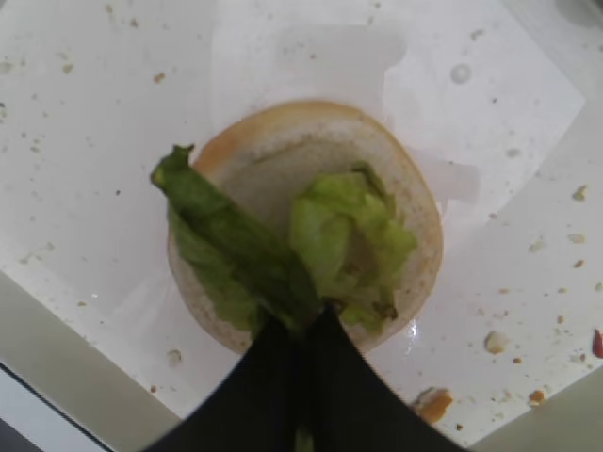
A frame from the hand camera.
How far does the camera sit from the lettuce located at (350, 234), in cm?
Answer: 11.4 cm
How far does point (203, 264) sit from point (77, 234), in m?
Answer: 0.092 m
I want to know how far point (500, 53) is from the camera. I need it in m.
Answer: 0.141 m
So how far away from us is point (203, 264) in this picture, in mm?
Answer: 105 mm
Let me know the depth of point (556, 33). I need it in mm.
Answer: 138 mm
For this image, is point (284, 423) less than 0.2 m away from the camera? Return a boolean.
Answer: true
